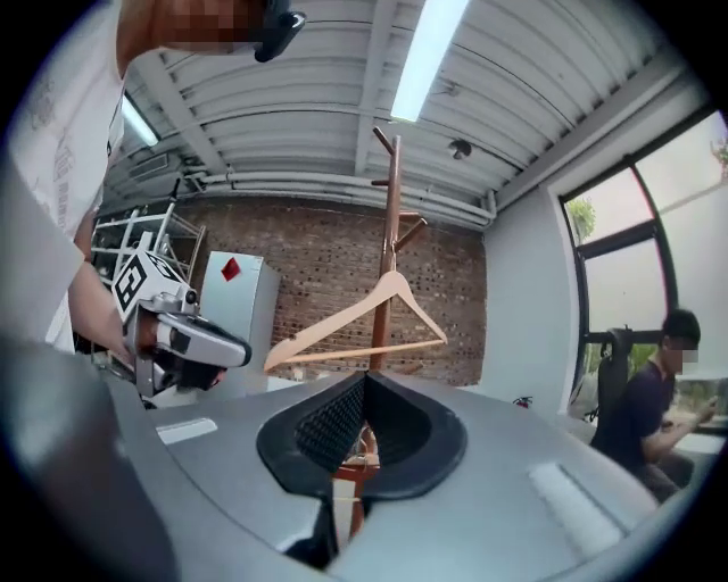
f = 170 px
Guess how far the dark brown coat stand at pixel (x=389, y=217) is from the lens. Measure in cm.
~38.1 centimetres
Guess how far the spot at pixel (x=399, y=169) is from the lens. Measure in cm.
~41.6 centimetres
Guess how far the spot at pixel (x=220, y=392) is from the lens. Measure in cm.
~100.3 centimetres
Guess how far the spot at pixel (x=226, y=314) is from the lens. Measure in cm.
~112.2 centimetres
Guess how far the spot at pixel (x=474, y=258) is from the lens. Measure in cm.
~214.1 centimetres
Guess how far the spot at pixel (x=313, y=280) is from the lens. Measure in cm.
~186.0 centimetres
